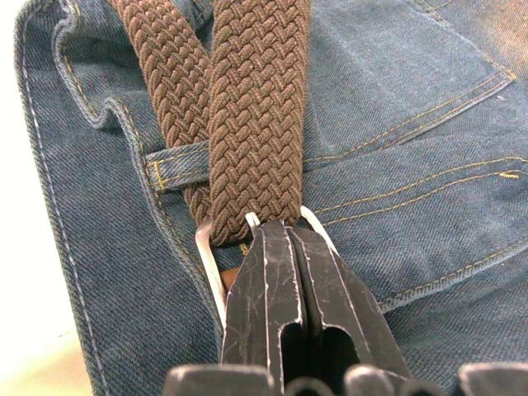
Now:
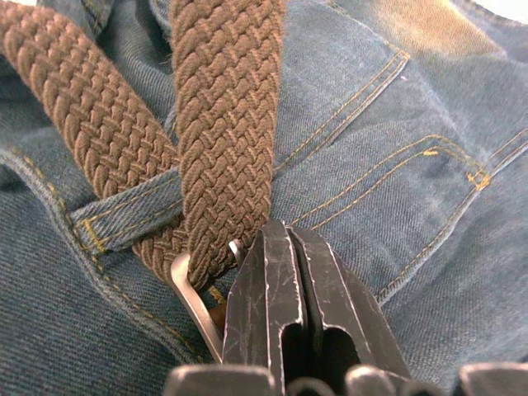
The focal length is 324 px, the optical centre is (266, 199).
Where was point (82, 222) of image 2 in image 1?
[152, 163]
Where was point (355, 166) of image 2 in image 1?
[412, 171]
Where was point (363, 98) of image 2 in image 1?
[444, 111]
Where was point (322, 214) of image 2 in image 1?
[364, 206]
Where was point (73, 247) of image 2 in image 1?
[142, 182]
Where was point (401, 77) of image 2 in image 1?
[498, 96]
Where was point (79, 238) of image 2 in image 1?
[148, 176]
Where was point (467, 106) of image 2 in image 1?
out of view
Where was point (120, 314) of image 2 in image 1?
[167, 244]
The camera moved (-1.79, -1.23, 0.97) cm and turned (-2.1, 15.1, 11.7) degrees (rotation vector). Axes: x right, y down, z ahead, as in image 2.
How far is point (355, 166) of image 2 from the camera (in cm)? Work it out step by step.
In image 1: (412, 171)
Lens distortion: small
With the camera's turn undone = (412, 171) rotated by (2.1, -15.1, -11.7) degrees = (310, 143)
Parallax in x = 310 - 355 = -45 px
Pixels from centre = 310 - 266 = 44 px
Depth = (focal length * move right - pixels from centre * move ahead) / parallax = (324 * (-1.79) - 44 * 0.97) / (-45) = (-579.96 - 42.68) / (-45) = -622.64 / (-45) = 13.8 cm
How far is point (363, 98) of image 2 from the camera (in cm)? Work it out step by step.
In image 1: (444, 111)
Lens distortion: small
With the camera's turn undone = (444, 111) rotated by (2.1, -15.1, -11.7) degrees = (327, 83)
Parallax in x = 327 - 363 = -36 px
Pixels from centre = 327 - 266 = 61 px
Depth = (focal length * move right - pixels from centre * move ahead) / parallax = (324 * (-1.79) - 61 * 0.97) / (-36) = (-579.96 - 59.17) / (-36) = -639.13 / (-36) = 17.8 cm
